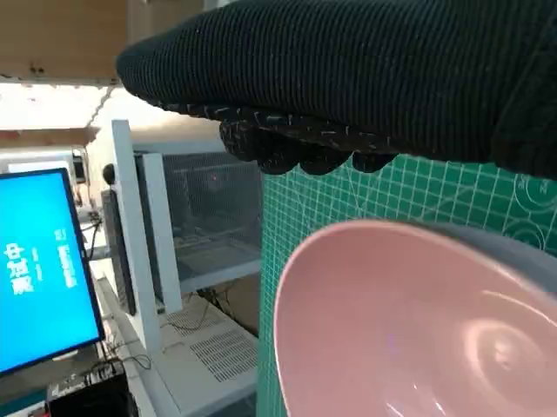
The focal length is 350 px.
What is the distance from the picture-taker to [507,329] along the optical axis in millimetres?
129

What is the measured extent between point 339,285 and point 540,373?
7.7cm

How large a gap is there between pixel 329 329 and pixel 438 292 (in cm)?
5.6

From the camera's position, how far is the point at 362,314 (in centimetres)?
16.6

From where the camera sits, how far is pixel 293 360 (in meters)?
0.18

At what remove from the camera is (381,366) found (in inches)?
6.75

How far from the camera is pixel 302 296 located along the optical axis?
0.16 metres

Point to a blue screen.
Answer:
[39,268]

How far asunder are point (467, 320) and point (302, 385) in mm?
87

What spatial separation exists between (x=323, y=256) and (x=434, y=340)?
6.5 centimetres

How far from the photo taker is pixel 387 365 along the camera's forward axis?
6.71 inches

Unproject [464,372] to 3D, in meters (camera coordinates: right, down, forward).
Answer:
(0.080, 0.070, 0.148)

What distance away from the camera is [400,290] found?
151 millimetres

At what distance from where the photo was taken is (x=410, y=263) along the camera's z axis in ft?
0.45

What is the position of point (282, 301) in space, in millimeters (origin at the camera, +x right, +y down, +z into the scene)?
(2, 45, 168)
